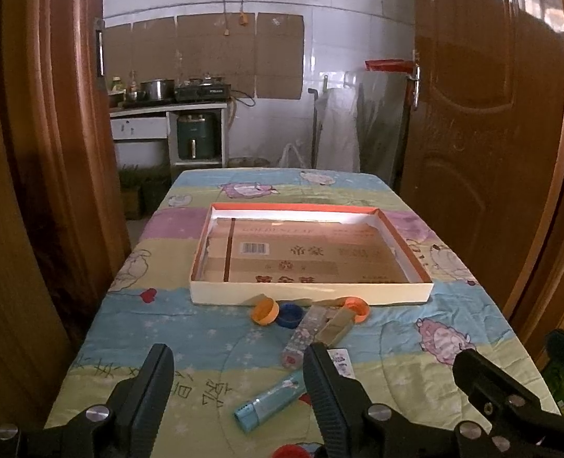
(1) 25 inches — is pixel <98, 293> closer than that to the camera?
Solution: yes
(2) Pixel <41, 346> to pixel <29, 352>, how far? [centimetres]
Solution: It's about 2.0 centimetres.
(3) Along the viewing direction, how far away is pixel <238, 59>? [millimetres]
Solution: 2028 millimetres from the camera.
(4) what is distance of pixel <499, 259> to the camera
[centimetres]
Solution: Roughly 67.8 centimetres.
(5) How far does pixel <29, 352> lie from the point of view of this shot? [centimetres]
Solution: 20.3 centimetres or so.
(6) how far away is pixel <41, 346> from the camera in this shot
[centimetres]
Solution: Somewhere near 22.3 centimetres.
